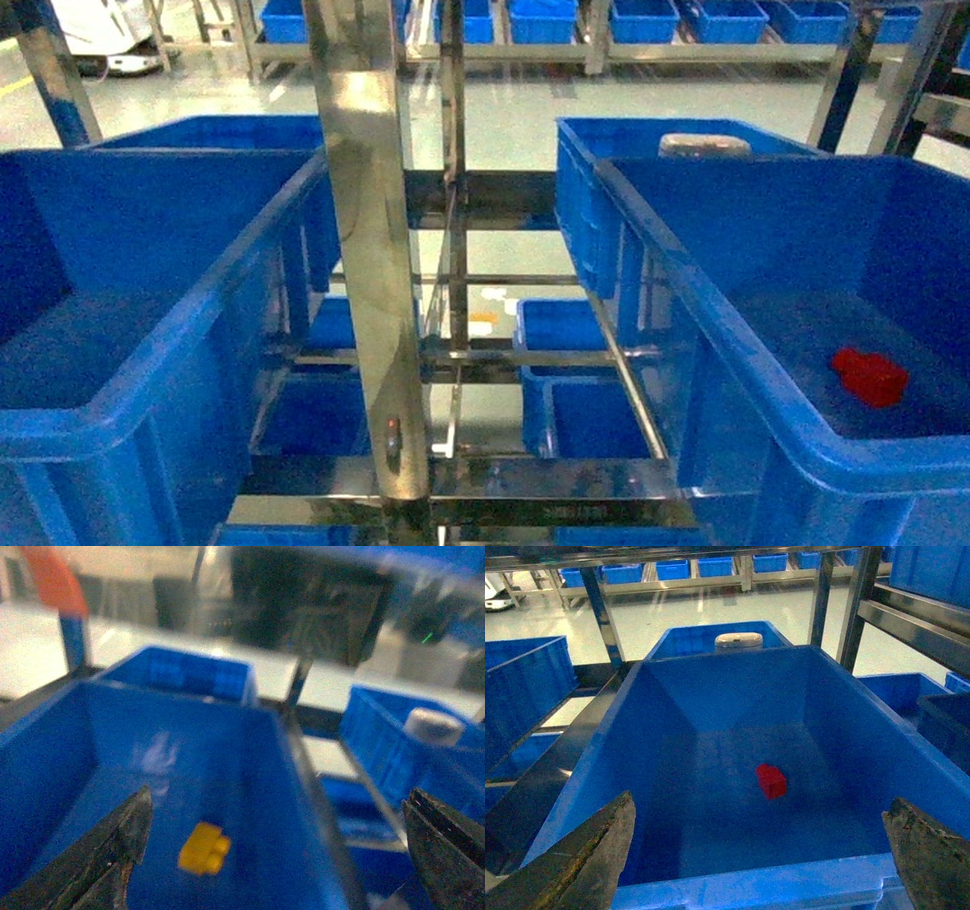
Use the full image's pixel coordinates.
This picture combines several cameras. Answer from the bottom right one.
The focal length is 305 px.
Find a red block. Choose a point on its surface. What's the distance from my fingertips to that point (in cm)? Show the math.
Where the fingertips would meet: at (760, 803), depth ≈ 10.1 cm
Red block: at (772, 780), depth ≈ 47.7 cm
Forward = object depth − fingertip depth = 47.7 − 10.1 = 37.6 cm
Right of the fingertips ≈ 5.2 cm
Down from the fingertips ≈ 5.0 cm
Total distance = √(forward² + right² + down²) = √(37.6² + 5.2² + 5.0²) = 38.3 cm
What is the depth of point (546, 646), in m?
0.867
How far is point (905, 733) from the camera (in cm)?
31.9
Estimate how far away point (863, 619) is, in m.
0.920
